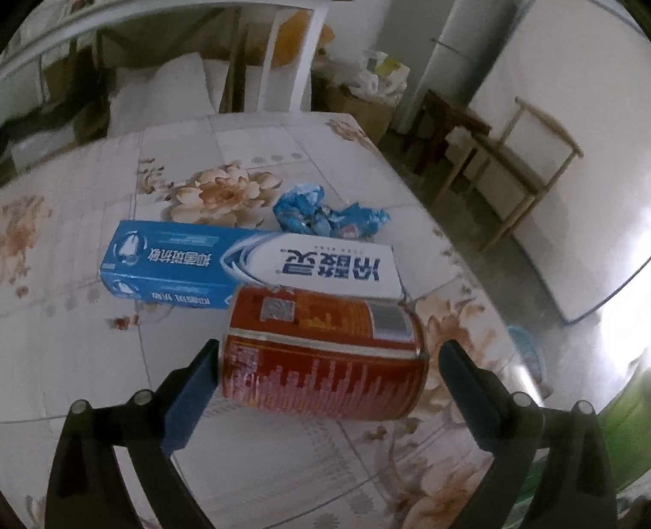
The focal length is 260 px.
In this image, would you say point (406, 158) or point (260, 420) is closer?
point (260, 420)

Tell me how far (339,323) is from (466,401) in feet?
0.189

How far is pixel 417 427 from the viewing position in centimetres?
13.8

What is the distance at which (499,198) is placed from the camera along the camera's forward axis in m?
1.223

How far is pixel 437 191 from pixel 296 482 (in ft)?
4.420

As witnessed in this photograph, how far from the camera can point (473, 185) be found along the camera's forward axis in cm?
126.7

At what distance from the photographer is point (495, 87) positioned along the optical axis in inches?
41.67

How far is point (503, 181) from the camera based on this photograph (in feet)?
3.849

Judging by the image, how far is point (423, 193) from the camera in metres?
1.169

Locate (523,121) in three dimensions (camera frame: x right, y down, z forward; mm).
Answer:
(1055, -777, 963)

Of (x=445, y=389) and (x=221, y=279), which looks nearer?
(x=221, y=279)

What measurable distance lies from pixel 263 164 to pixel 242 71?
3.880 ft

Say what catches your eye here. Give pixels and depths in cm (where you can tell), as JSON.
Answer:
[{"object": "flowered tablecloth", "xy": [72, 360]}, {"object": "crumpled blue wrapper", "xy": [329, 213], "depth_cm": 19.9}]

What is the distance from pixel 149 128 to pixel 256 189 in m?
0.216

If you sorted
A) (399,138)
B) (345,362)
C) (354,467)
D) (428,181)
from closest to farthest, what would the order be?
(345,362)
(354,467)
(428,181)
(399,138)

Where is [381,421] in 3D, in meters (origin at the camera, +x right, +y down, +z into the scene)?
(0.034, 0.095, 0.137)

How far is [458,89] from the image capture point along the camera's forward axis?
1254 millimetres

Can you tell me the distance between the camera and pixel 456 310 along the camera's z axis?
0.201 meters
